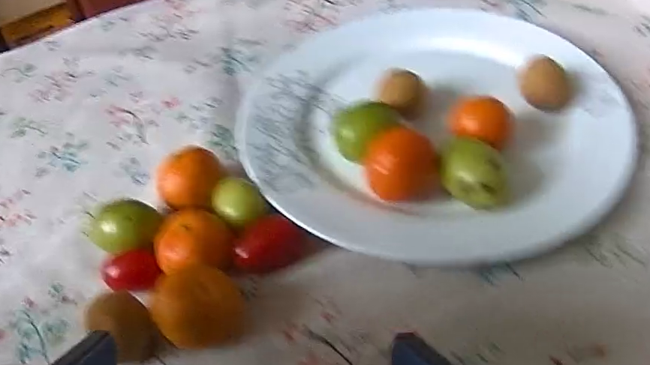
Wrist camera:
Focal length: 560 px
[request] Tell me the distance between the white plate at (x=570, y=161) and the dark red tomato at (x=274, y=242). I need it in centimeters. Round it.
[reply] 14 centimetres or so.
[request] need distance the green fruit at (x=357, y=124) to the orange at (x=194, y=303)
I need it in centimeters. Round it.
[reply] Looks like 11 centimetres.
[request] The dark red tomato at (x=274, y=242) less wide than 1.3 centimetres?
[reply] nope
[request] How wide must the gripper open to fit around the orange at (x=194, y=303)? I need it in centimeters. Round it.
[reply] The orange at (x=194, y=303): about 4 centimetres.
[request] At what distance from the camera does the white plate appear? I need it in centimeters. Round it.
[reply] The white plate sits about 23 centimetres away.
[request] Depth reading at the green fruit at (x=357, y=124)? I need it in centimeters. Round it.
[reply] Looks like 25 centimetres.
